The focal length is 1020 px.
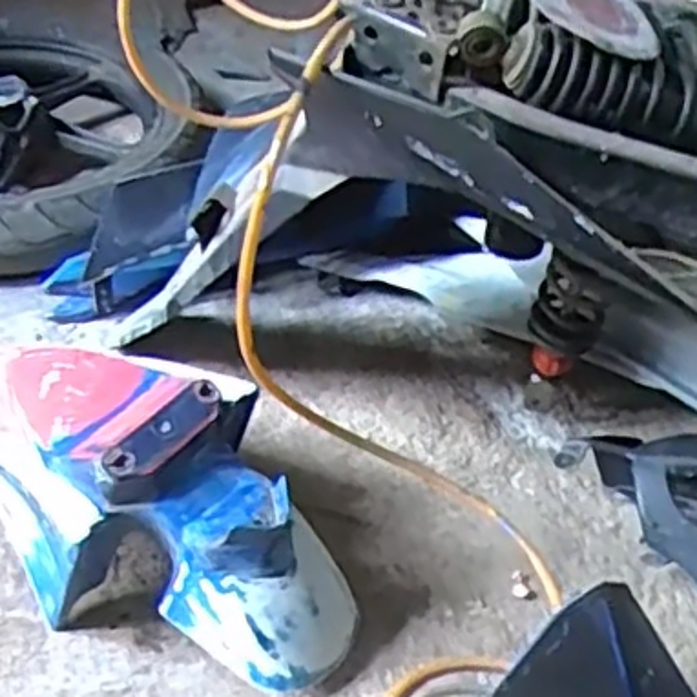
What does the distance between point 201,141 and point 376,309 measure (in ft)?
0.82

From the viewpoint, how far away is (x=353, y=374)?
996 millimetres

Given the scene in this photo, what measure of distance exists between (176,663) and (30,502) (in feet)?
0.54

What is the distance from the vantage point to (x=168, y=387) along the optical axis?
2.442ft

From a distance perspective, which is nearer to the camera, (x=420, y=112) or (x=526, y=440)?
(x=420, y=112)

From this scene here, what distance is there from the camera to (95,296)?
98.8 cm

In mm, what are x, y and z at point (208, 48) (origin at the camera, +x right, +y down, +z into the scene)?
(-198, -425, 1453)

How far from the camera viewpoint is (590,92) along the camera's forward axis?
59.2cm

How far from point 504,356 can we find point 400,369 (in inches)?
4.75

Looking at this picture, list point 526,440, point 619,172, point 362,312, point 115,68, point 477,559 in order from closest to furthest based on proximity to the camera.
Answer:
point 619,172 → point 477,559 → point 526,440 → point 362,312 → point 115,68

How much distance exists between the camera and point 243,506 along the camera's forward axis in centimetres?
71.7

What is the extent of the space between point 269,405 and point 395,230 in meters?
0.26

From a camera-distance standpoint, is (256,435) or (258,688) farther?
(256,435)

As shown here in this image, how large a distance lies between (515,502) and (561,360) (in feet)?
0.44

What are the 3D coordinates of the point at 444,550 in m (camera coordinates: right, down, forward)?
(0.080, 0.168, 0.854)

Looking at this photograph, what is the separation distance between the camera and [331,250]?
1083mm

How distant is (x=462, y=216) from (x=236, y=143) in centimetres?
26.3

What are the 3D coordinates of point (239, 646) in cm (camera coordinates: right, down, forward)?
(-7.6, 20.9, 70.8)

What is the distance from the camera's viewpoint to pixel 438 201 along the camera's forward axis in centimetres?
104.3

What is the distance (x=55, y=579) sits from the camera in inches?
28.17

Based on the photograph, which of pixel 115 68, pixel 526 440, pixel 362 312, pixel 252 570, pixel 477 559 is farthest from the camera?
pixel 115 68

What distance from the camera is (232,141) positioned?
37.25 inches

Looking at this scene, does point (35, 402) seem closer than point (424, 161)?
No
